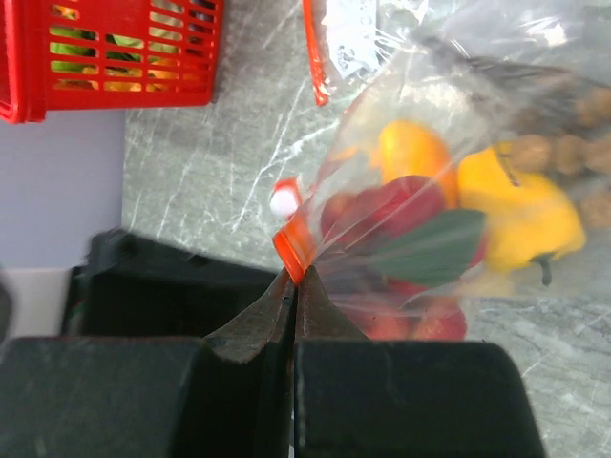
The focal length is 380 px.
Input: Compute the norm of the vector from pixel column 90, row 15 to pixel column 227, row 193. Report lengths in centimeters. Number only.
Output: 25.6
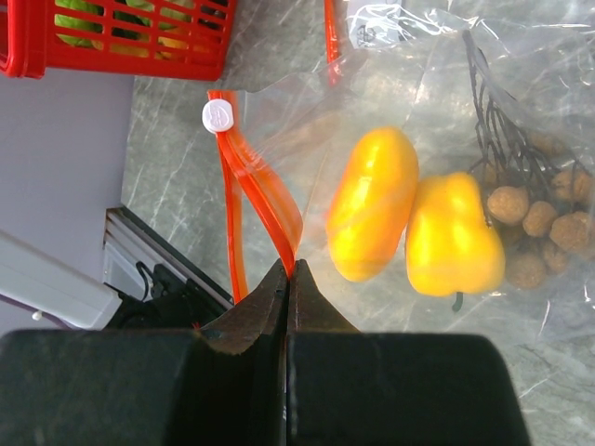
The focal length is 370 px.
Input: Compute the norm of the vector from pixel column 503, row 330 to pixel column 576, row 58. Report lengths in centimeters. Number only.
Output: 22.2
